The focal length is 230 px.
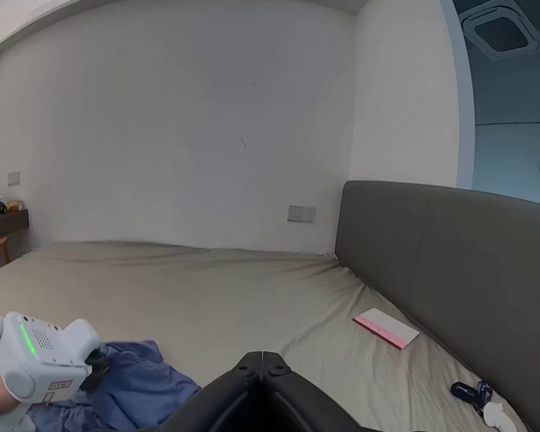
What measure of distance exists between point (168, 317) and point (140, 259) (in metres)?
0.582

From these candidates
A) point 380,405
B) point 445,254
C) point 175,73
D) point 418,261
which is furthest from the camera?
point 175,73

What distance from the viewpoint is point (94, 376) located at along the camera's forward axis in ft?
0.724

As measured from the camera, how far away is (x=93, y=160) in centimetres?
119.3

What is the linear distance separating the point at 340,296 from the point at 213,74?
4.599ft

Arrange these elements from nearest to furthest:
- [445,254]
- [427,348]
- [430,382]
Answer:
[430,382] < [427,348] < [445,254]

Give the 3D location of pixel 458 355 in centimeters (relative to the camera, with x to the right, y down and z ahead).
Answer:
(58.4, 38.9, 46.4)

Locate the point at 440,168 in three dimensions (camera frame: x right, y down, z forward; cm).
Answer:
(64.3, -20.9, 73.6)

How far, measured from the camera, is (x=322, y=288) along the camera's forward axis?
0.970 meters

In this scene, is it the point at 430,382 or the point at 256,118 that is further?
the point at 256,118

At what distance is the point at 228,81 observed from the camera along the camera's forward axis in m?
1.276

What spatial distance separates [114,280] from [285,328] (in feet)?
2.372

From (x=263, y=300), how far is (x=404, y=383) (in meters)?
0.553

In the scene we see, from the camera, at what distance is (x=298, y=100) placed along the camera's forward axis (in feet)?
4.460

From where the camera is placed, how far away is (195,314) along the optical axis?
26.31 inches

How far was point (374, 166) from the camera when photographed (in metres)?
1.194

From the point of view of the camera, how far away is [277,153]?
1385 mm

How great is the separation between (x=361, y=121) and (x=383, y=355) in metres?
1.294

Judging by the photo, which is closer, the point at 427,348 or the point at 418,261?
the point at 427,348

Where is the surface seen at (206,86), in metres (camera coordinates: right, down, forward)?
(-0.367, -0.795, 1.260)

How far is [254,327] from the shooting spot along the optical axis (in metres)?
0.636

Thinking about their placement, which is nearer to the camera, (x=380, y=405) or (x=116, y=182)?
(x=380, y=405)

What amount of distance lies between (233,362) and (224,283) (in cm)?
46.8
